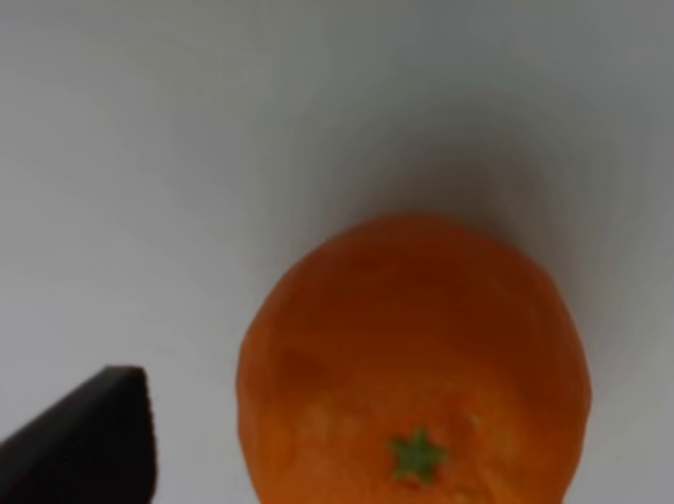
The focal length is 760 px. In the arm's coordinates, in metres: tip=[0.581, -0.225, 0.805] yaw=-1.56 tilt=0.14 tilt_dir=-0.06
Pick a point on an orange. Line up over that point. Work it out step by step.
Orange: at (473, 418)
Going straight down, the gripper lands at: (418, 233)
Gap right in the picture ~ 0.008 m
Gap up in the picture ~ -0.017 m
Picture right, in the arm's axes = (cos(yaw), sin(yaw)) = (cos(-1.56), sin(-1.56)) = (0.011, -1.000)
Picture up, in the arm's axes = (-sin(yaw), cos(yaw)) = (1.000, 0.011)
Move = gap right * picture right + gap up * picture up = 0.008 * (0.011, -1.000) + (-0.017) * (1.000, 0.011) = (-0.017, -0.008) m
Goal = tip + move = (0.581, -0.225) + (-0.017, -0.008) = (0.564, -0.233) m
Distance to move = sqrt((-0.017)**2 + (-0.008)**2) = 0.019 m
Lined up already (within 0.02 m)? 0.019 < 0.02, so yes
